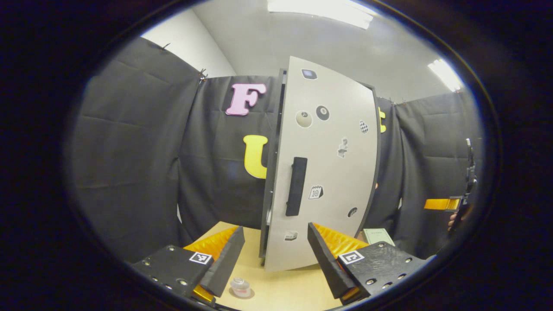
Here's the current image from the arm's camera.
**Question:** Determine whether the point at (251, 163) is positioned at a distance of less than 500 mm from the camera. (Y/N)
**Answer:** N.

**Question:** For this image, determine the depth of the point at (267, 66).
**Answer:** 2087 mm.

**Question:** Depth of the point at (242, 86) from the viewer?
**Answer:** 958 mm.

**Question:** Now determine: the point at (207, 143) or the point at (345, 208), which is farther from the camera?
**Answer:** The point at (207, 143).

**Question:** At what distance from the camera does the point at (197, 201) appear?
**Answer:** 880 mm.

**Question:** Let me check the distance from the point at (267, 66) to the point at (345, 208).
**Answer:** 2791 mm.

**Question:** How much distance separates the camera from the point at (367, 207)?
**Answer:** 398 mm.

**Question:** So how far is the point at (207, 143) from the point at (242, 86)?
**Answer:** 588 mm.

